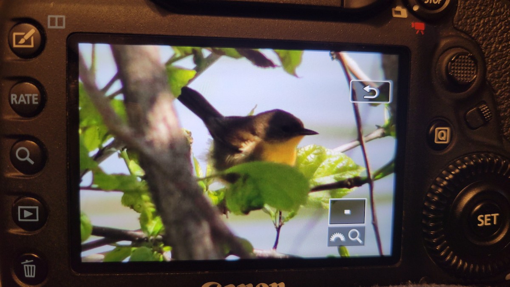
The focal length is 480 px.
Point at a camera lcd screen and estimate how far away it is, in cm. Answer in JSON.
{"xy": [265, 199], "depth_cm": 10.2}
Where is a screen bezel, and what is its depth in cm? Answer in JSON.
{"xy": [222, 263], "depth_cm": 10.3}
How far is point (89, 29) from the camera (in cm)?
9.6
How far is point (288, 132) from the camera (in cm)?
10.1
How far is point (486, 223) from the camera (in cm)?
10.4
